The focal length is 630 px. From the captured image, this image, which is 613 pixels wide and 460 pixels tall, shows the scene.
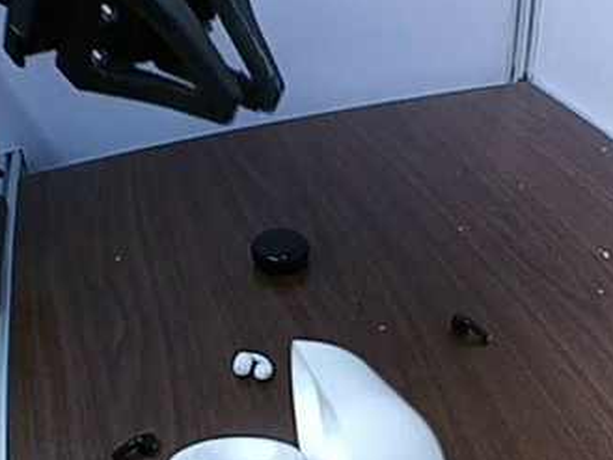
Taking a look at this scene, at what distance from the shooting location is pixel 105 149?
2.458ft

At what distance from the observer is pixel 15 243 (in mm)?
579

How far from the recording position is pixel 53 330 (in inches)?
18.85

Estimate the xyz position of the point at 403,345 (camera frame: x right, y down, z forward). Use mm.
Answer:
(73, 85, 464)

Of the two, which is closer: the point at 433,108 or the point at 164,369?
the point at 164,369

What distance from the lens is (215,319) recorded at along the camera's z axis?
0.49 metres

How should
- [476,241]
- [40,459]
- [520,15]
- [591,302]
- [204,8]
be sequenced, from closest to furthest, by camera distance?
[204,8]
[40,459]
[591,302]
[476,241]
[520,15]

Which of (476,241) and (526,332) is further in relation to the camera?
(476,241)

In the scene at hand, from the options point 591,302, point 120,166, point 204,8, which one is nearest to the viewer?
point 204,8

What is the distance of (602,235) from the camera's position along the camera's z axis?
1.869 ft

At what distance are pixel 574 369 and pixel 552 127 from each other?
1.328 ft

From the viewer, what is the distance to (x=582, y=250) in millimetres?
553

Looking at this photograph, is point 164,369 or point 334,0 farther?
point 334,0

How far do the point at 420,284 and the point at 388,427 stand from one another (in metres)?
0.45

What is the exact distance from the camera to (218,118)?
23.0 cm

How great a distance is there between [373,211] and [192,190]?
18.6cm

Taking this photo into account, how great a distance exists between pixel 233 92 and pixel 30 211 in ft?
1.57

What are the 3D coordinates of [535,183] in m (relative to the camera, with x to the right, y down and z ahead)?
(0.245, -0.050, 0.645)

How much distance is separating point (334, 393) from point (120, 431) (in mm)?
361

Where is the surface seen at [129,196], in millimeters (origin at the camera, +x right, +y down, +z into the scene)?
(-183, -36, 639)

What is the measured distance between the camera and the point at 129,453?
0.39 meters

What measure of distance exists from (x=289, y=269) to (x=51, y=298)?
0.679 feet

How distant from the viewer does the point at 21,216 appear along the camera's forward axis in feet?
2.02
